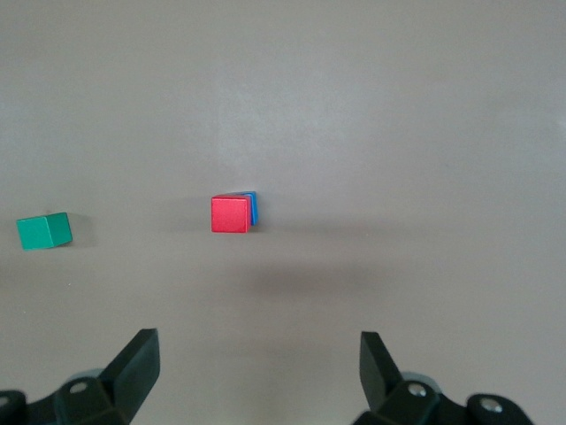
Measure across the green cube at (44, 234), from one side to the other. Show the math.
Actual size ≈ 4.8 cm
Edge pixels: (42, 216), (47, 247)
Size in pixels = √((47 − 42)² + (247 − 216)²) = 31 px
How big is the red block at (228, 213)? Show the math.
Actual size ≈ 5.3 cm
Edge pixels: (211, 213), (250, 213)
Size in pixels = 250 − 211 = 39 px
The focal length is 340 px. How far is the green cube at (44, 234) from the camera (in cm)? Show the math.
Distance from the camera = focal length × actual size / size in pixels = 340 × 4.8 / 31 = 52.6 cm
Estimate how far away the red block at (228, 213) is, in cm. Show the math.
Distance from the camera = focal length × actual size / size in pixels = 340 × 5.3 / 39 = 46.2 cm
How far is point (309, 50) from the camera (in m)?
0.530
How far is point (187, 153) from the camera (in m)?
0.555
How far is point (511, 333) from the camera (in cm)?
58.6
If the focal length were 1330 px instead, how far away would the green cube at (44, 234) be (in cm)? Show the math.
Distance from the camera = focal length × actual size / size in pixels = 1330 × 4.8 / 31 = 205.9 cm
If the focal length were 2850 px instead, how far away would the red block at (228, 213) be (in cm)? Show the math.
Distance from the camera = focal length × actual size / size in pixels = 2850 × 5.3 / 39 = 387.3 cm
